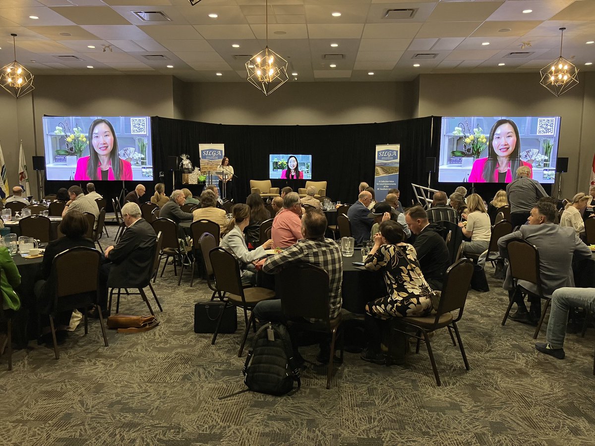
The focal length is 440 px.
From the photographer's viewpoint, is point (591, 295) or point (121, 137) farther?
point (121, 137)

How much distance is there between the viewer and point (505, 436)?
2.75m

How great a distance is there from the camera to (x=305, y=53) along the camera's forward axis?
10.8 metres

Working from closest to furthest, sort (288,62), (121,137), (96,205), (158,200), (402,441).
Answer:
1. (402,441)
2. (96,205)
3. (158,200)
4. (288,62)
5. (121,137)

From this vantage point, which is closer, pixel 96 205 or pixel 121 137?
pixel 96 205

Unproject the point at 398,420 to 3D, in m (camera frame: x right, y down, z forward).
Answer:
(0.66, 1.30, 2.93)

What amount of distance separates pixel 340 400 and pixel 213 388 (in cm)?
96

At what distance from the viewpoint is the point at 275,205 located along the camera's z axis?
23.0ft

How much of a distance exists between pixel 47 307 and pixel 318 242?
2.36 meters

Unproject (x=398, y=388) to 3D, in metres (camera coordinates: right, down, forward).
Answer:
(0.77, 1.25, 3.37)

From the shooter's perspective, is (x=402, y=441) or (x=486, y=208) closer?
(x=402, y=441)

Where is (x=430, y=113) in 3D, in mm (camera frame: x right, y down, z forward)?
(3924, -3234, 13156)

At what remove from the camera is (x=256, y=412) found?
9.92ft

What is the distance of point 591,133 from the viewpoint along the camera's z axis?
12.9m

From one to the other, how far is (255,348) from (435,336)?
6.68 feet

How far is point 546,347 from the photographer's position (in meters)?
4.00

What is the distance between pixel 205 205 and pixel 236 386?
3.50 metres

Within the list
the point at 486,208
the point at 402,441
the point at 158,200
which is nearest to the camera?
the point at 402,441

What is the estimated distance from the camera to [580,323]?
4676 millimetres

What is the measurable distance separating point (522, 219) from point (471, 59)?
19.0 ft

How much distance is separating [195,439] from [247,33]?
26.9ft

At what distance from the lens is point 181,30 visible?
887cm

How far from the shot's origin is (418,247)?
3824 mm
